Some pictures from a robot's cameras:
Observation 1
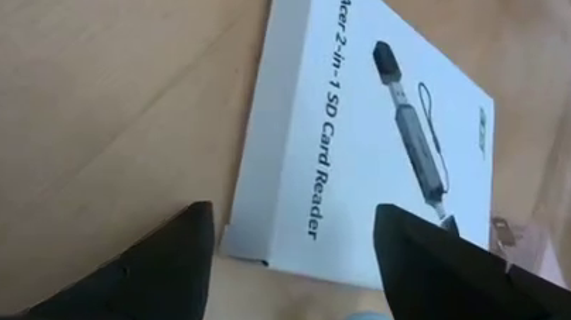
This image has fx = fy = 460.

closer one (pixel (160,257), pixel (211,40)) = Pixel (160,257).
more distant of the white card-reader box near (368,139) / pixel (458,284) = The white card-reader box near (368,139).
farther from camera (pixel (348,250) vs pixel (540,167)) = Pixel (540,167).
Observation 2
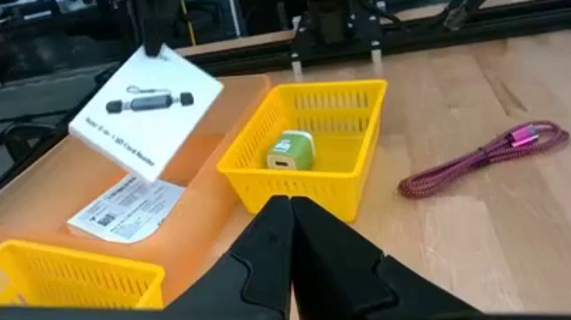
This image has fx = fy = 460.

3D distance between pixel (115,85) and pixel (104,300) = 17.8 centimetres.
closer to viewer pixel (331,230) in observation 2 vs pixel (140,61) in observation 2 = Pixel (331,230) in observation 2.
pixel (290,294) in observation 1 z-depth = 12.5 centimetres.
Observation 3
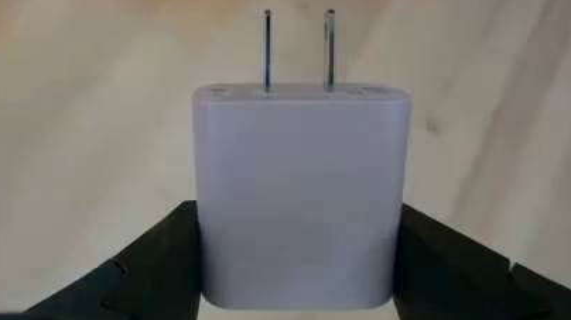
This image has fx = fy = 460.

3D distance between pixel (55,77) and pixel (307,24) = 17.4 centimetres.
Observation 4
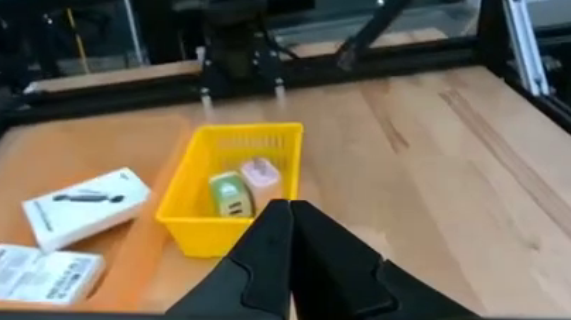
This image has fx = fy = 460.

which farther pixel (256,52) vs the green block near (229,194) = Pixel (256,52).
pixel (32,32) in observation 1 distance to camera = 7.8 centimetres.
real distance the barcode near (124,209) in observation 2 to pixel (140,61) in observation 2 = 13.4 centimetres.
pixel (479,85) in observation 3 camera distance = 30.7 centimetres.
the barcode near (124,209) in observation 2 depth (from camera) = 40.0 centimetres.
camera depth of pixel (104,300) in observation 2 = 30.3 centimetres.
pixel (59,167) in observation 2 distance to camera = 42.1 centimetres.
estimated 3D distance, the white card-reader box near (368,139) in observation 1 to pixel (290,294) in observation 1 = 4.6 centimetres.
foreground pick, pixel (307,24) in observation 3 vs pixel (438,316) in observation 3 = Pixel (438,316) in observation 3.
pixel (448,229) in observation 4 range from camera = 41.2 centimetres.
